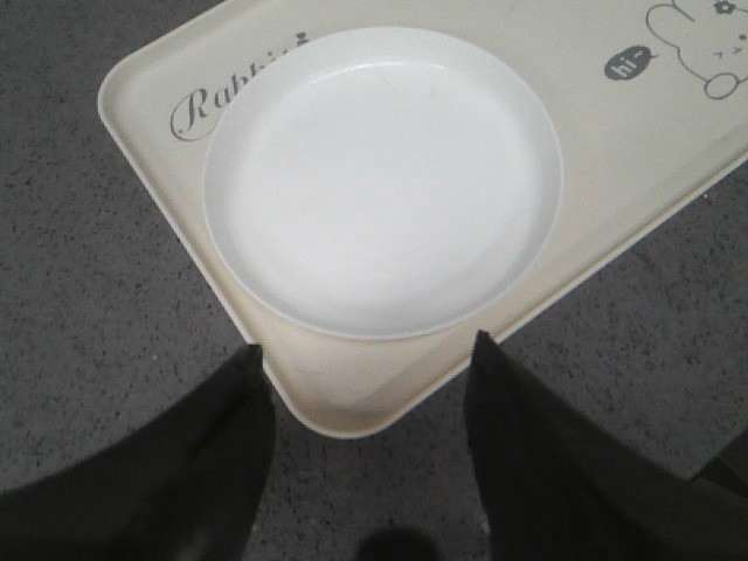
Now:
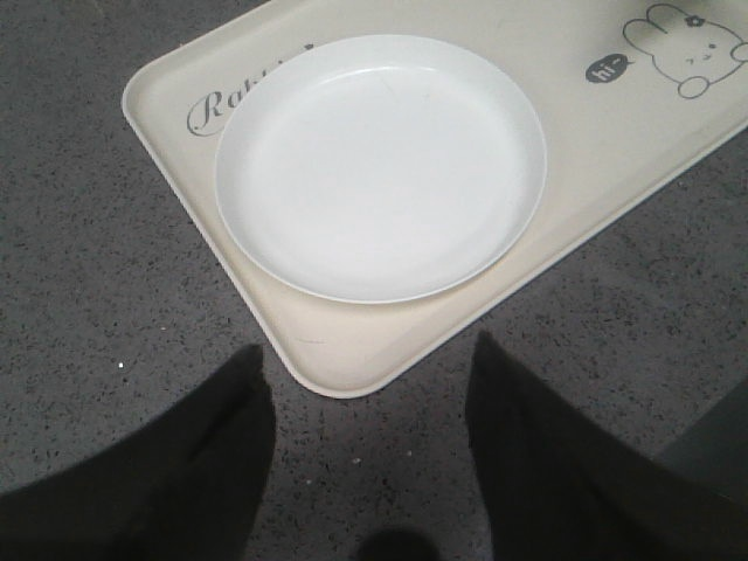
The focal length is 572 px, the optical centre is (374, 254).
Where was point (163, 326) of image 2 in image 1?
[154, 355]
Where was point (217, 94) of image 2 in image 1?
[202, 91]
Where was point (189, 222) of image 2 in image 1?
[178, 238]
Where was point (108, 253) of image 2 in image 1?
[92, 273]
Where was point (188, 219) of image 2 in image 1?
[177, 234]
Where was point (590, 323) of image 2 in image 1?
[606, 352]
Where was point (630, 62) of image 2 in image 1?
[653, 56]
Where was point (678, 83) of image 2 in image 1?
[705, 81]
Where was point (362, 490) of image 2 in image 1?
[369, 535]
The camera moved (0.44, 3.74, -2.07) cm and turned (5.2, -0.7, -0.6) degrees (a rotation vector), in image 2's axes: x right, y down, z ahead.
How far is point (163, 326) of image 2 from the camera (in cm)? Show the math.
Match in image 1: (154, 355)
Lens distortion: small
Without the rotation = (154, 355) rotated by (-5.2, 0.7, 0.6) degrees = (156, 407)
Shift in y = 407 − 326 = 81 px
Pixels from centre = 407 − 254 = 153 px
Depth = (focal length × move down − pixels from centre × move ahead) / shift = (572 × 3.74 − 153 × (-2.07)) / 81 = (2139.28 − (-316.71)) / 81 = 2455.99 / 81 = 30.3 cm
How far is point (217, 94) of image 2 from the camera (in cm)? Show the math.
Match in image 1: (202, 91)
Lens distortion: small
Without the rotation = (202, 91) rotated by (-5.2, 0.7, 0.6) degrees = (215, 145)
Shift in y = 145 − 94 = 51 px
Pixels from centre = 145 − 254 = -109 px
Depth = (focal length × move down − pixels from centre × move ahead) / shift = (572 × 3.74 − (-109) × (-2.07)) / 51 = (2139.28 − 225.63) / 51 = 1913.65 / 51 = 37.5 cm
